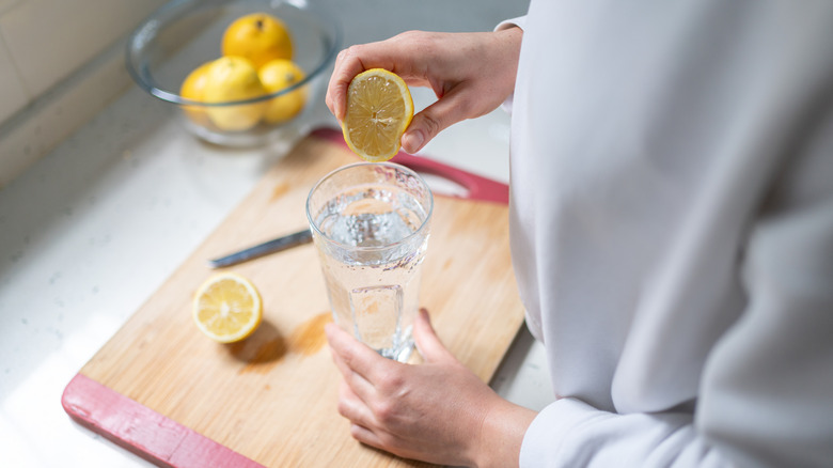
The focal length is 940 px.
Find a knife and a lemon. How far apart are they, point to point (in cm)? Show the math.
Knife: at (263, 249), depth ≈ 79.1 cm
Lemon: at (377, 114), depth ≈ 63.1 cm
Difference across the image ≈ 13.9 cm
Depth difference = 79.1 - 63.1 = 16.0 cm
Straight-line distance = √(difference across the image² + depth difference²) = √(13.9² + 16.0²) = 21.2 cm
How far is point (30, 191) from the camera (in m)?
0.863
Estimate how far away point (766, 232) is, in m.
0.455
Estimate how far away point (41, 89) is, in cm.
89.2
